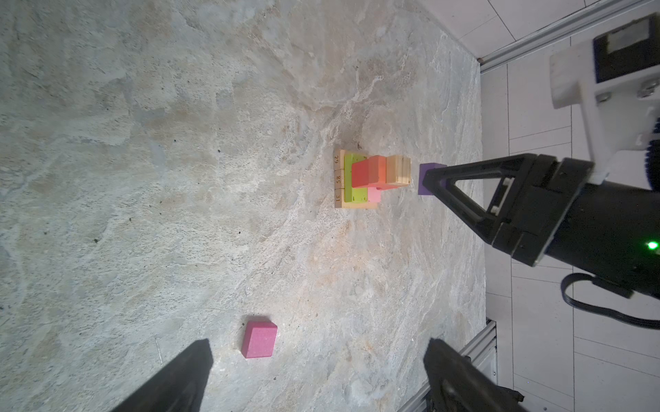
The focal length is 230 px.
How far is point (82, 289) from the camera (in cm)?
17.3
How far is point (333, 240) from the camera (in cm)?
32.1
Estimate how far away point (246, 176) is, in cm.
24.8
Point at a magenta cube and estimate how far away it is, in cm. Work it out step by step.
Pixel: (260, 331)
Endpoints: (244, 337), (274, 343)
Size in the image = √((274 - 244)² + (343 - 337)²) = 31 px
Physical size ≈ 3.3 cm
Depth = focal length · physical size / size in the image = 230 · 3.3 / 31 = 24.5 cm
